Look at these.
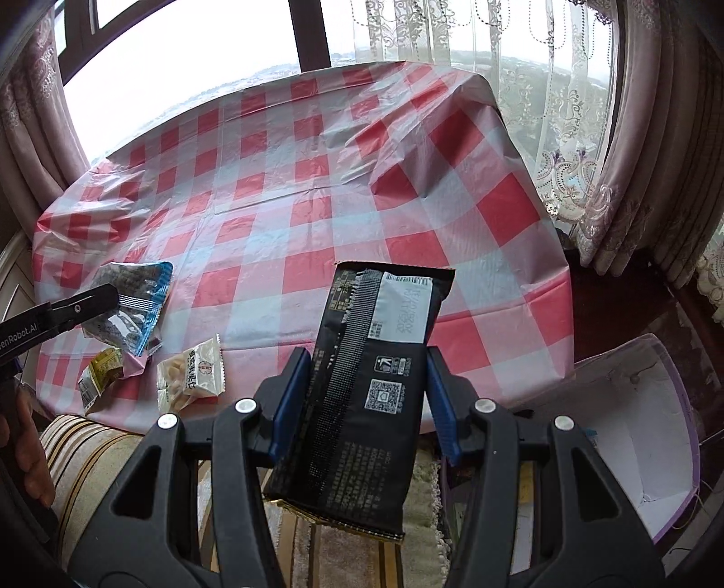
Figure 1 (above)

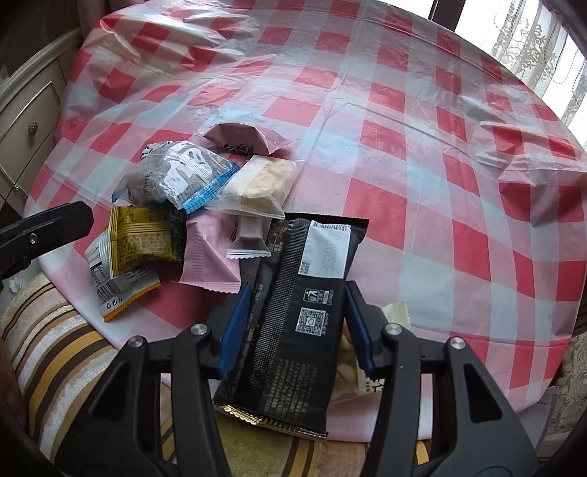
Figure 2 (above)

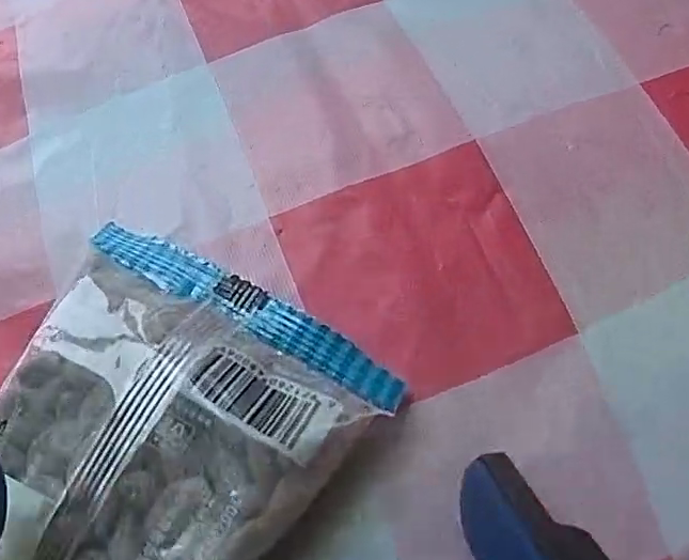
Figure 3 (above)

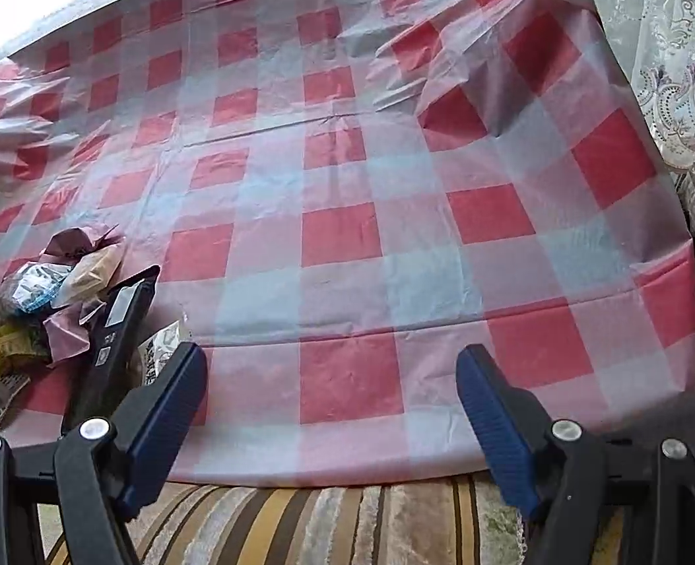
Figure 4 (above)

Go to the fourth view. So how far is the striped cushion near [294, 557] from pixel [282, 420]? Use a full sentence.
The distance from the striped cushion near [294, 557] to pixel [282, 420] is 0.087 m.
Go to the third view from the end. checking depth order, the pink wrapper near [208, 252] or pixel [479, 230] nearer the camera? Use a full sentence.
Of the pink wrapper near [208, 252] and pixel [479, 230], nearest the camera position is the pink wrapper near [208, 252].
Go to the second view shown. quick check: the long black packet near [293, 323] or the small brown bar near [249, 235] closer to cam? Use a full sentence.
In the comparison between the long black packet near [293, 323] and the small brown bar near [249, 235], the closer to the camera is the long black packet.
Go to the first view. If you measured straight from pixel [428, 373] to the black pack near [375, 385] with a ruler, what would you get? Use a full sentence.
A straight line from pixel [428, 373] to the black pack near [375, 385] would be 0.022 m long.
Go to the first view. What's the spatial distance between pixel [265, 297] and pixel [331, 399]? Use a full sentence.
From pixel [265, 297] to pixel [331, 399] it is 0.186 m.
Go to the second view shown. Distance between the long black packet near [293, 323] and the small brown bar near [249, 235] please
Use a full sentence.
The long black packet near [293, 323] and the small brown bar near [249, 235] are 0.057 m apart.
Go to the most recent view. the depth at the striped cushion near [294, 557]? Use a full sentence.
The depth of the striped cushion near [294, 557] is 0.134 m.
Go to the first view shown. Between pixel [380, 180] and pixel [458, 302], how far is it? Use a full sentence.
Measured point to point, pixel [458, 302] and pixel [380, 180] are 0.204 m apart.
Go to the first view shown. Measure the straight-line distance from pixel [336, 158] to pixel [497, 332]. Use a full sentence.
distance from pixel [336, 158] to pixel [497, 332] is roughly 0.352 m
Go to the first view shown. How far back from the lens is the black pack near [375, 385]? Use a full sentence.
The camera is separated from the black pack near [375, 385] by 0.107 m.
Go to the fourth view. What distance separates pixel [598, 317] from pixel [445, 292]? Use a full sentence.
Between pixel [598, 317] and pixel [445, 292], the distance is 0.102 m.
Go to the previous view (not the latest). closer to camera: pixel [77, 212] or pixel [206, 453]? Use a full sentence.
Between pixel [77, 212] and pixel [206, 453], the one that comes first in depth is pixel [206, 453].
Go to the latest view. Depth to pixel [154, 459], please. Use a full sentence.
Pixel [154, 459] is at a depth of 0.075 m.
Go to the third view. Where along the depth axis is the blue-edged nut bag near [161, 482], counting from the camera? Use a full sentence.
Relative to the camera, the blue-edged nut bag near [161, 482] sits at a depth of 0.112 m.
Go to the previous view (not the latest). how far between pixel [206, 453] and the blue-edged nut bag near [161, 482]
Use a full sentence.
Pixel [206, 453] and the blue-edged nut bag near [161, 482] are 0.010 m apart.
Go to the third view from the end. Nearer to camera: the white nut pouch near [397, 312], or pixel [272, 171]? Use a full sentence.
Comparing the white nut pouch near [397, 312] with pixel [272, 171], the nearer to the camera is the white nut pouch near [397, 312].
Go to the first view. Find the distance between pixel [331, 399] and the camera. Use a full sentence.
Seen from the camera, pixel [331, 399] lies at a depth of 0.105 m.
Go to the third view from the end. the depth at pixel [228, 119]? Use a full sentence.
The range from the camera to pixel [228, 119] is 0.223 m.
